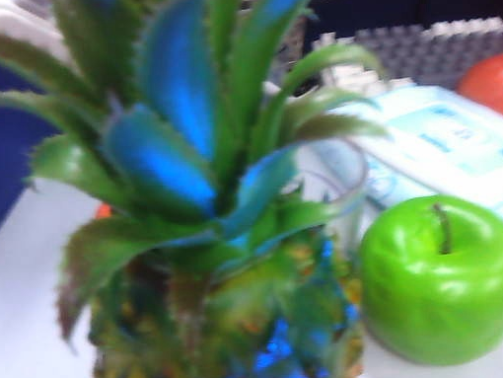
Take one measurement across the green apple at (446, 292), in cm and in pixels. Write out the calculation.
True size: about 8.2 cm
Edges: (442, 194), (449, 364)
Apparent size = sqrt((449 - 442)^2 + (364 - 194)^2) = 170 px
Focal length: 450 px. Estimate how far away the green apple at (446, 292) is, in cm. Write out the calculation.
Depth = focal length * true size / apparent size = 450 * 8.2 / 170 = 21.7 cm
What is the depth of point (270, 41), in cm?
10.0
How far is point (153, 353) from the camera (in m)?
0.13
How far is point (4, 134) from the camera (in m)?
0.36
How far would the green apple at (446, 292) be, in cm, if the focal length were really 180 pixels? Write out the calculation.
Depth = focal length * true size / apparent size = 180 * 8.2 / 170 = 8.7 cm
